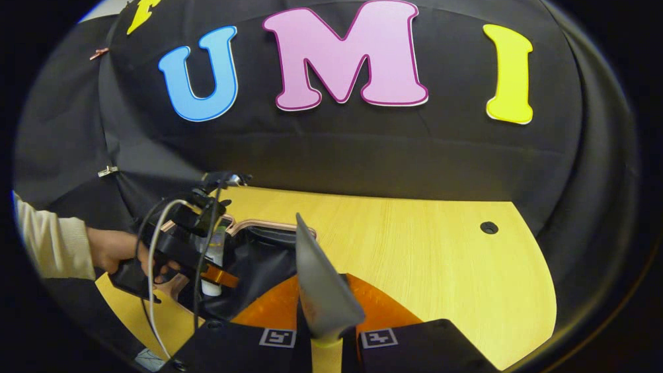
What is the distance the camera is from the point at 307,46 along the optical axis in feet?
1.26

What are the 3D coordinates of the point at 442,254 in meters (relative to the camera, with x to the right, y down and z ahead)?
(0.258, 0.181, 0.421)

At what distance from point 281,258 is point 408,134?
0.46 metres

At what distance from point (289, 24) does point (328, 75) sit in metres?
0.18

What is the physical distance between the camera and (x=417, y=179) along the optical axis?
1.872 feet

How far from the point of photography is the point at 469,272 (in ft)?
1.16

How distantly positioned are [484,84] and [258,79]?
56.9cm

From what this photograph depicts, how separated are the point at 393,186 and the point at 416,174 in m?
0.08

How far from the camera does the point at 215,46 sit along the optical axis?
399 mm

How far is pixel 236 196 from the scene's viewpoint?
0.76 m

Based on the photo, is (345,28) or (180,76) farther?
(180,76)

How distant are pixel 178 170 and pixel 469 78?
3.391ft

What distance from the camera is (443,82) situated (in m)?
0.38

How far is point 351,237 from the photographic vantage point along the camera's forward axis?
20.51 inches

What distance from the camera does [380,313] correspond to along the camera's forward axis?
0.09m

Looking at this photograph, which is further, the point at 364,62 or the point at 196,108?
the point at 196,108

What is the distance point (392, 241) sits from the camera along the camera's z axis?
19.30 inches

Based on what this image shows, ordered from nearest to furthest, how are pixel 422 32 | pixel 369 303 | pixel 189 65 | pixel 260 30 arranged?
pixel 369 303 → pixel 422 32 → pixel 260 30 → pixel 189 65

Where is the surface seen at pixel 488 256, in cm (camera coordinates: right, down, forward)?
(37.7, 19.1, 37.7)

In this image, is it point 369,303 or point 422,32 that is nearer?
point 369,303

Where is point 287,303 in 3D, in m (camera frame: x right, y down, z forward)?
(-0.023, 0.072, 0.096)

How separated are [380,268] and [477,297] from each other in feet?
0.76

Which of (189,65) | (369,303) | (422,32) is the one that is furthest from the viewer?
(189,65)
